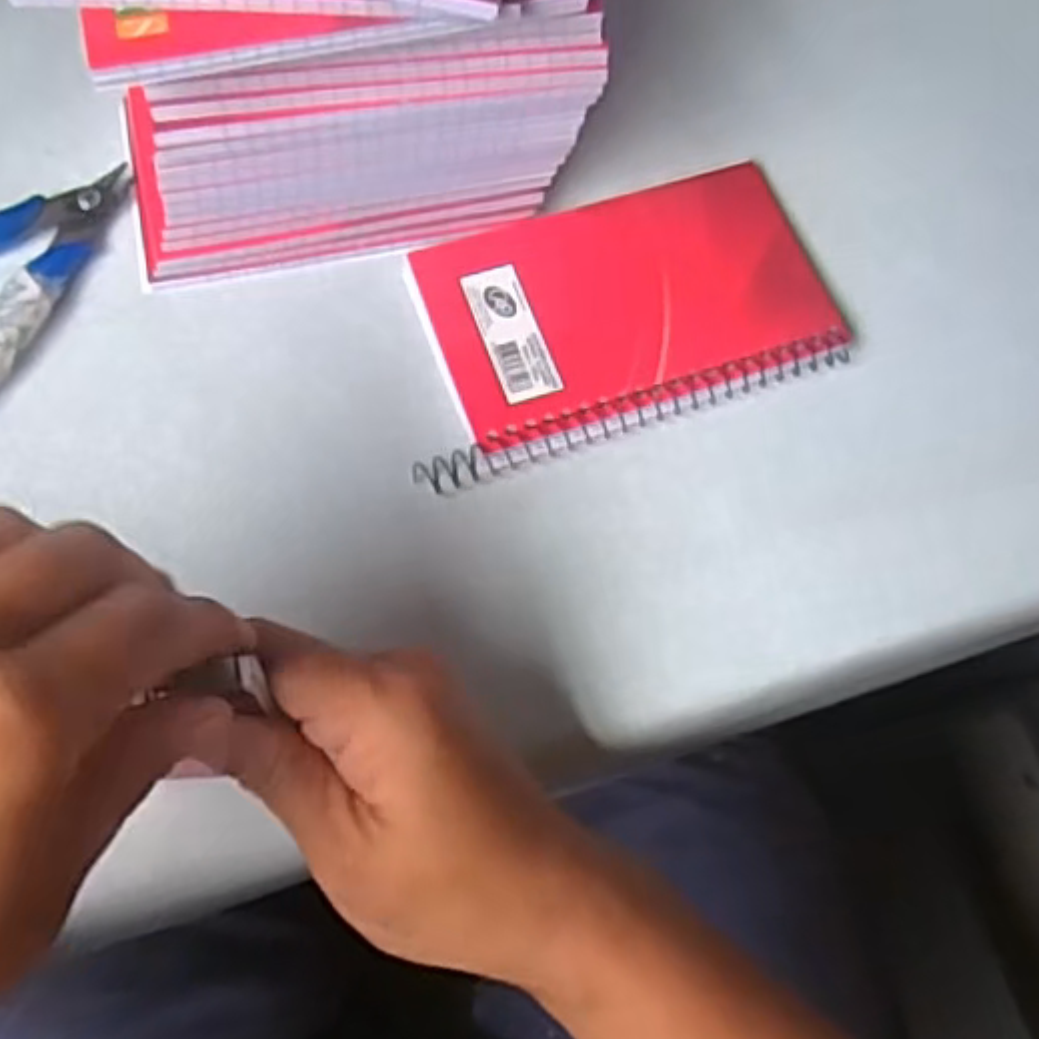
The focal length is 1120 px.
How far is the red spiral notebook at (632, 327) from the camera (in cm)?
37.7
